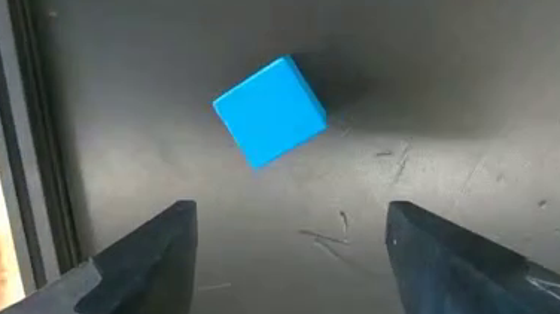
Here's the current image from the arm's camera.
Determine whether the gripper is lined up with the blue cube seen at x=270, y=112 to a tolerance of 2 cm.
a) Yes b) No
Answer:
a
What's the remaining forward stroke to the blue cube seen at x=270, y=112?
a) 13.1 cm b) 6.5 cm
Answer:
b
